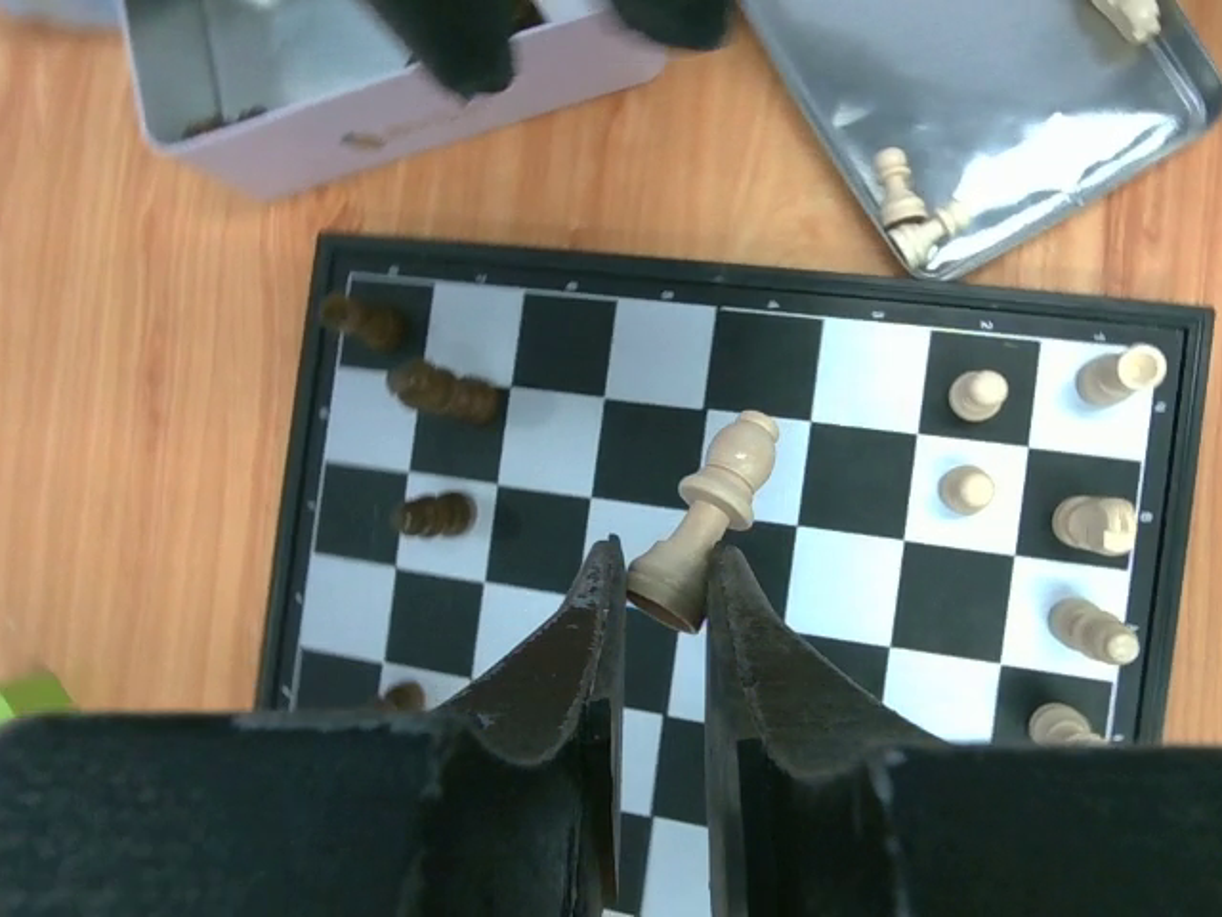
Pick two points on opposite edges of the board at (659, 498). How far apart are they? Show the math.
Physical span ≈ 31.3 cm
Opposite edges: (289, 470), (1184, 540)
Span in the image = √((1184 - 289)² + (540 - 470)²) = 898 px
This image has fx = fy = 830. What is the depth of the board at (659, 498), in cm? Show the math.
Distance from the camera = focal length · physical span / span in the image = 830 · 31.3 / 898 = 28.9 cm
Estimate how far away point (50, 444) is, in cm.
35.8
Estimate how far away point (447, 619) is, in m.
0.30
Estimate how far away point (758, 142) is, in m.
0.31
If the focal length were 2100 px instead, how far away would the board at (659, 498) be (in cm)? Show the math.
Distance from the camera = focal length · physical span / span in the image = 2100 · 31.3 / 898 = 73.2 cm
